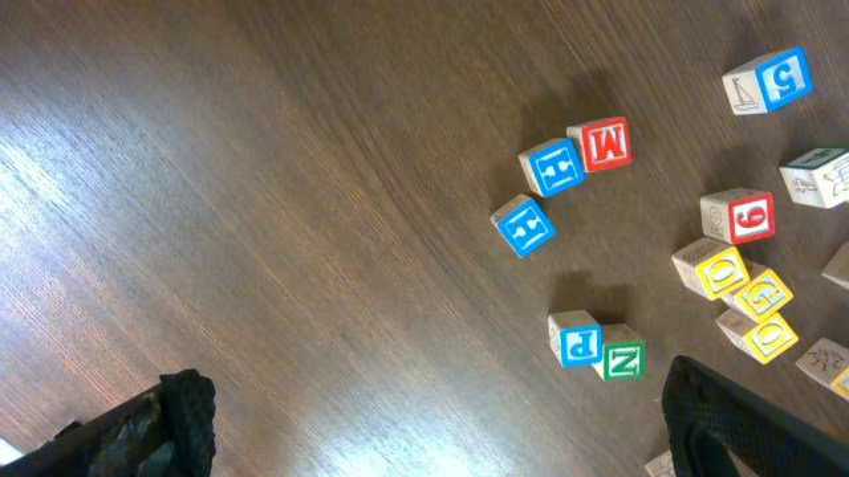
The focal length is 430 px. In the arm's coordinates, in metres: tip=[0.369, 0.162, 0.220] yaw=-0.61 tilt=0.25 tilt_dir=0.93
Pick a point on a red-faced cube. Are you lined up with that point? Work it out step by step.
Red-faced cube: at (600, 137)
Spot straight below the gripper: (421, 220)
Error right in the image ≈ 0.115 m
Error up in the image ≈ 0.061 m
Image right, in the arm's axes = (cos(yaw), sin(yaw)) = (cos(-0.61), sin(-0.61)) = (0.820, -0.573)
Image up, in the arm's axes = (-sin(yaw), cos(yaw)) = (0.573, 0.820)
Move = error right × image right + error up × image up = 0.115 × (0.820, -0.573) + 0.061 × (0.573, 0.820) = (0.129, -0.016) m
Goal = tip + move = (0.369, 0.162) + (0.129, -0.016) = (0.498, 0.146) m
Distance to move = √(0.129² + (-0.016)²) = 0.130 m
Lined up (within 0.02 m)? 0.130 ≥ 0.02, so no
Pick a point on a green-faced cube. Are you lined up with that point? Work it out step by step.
Green-faced cube: at (620, 366)
Spot straight below the gripper: (421, 220)
Error right in the image ≈ 0.146 m
Error up in the image ≈ -0.101 m
Image right, in the arm's axes = (cos(yaw), sin(yaw)) = (cos(-0.61), sin(-0.61)) = (0.820, -0.573)
Image up, in the arm's axes = (-sin(yaw), cos(yaw)) = (0.573, 0.820)
Move = error right × image right + error up × image up = 0.146 × (0.820, -0.573) + (-0.101) × (0.573, 0.820) = (0.062, -0.166) m
Goal = tip + move = (0.369, 0.162) + (0.062, -0.166) = (0.431, -0.004) m
Distance to move = √(0.062² + (-0.166)²) = 0.177 m
Lined up (within 0.02 m)? 0.177 ≥ 0.02, so no
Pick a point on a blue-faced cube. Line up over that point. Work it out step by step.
Blue-faced cube: at (523, 224)
Spot straight below the gripper: (421, 220)
Error right in the image ≈ 0.069 m
Error up in the image ≈ 0.003 m
Image right, in the arm's axes = (cos(yaw), sin(yaw)) = (cos(-0.61), sin(-0.61)) = (0.820, -0.573)
Image up, in the arm's axes = (-sin(yaw), cos(yaw)) = (0.573, 0.820)
Move = error right × image right + error up × image up = 0.069 × (0.820, -0.573) + 0.003 × (0.573, 0.820) = (0.058, -0.037) m
Goal = tip + move = (0.369, 0.162) + (0.058, -0.037) = (0.427, 0.125) m
Distance to move = √(0.058² + (-0.037)²) = 0.069 m
Lined up already (within 0.02 m)? 0.069 ≥ 0.02, so no
